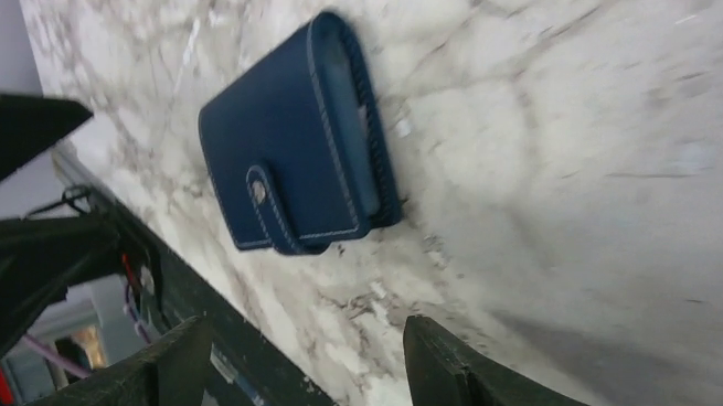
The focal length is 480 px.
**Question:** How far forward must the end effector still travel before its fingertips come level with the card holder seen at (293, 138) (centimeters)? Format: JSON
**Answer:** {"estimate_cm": 6.7}

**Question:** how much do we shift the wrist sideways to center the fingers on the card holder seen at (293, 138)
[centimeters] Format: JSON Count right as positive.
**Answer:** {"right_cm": -0.6}

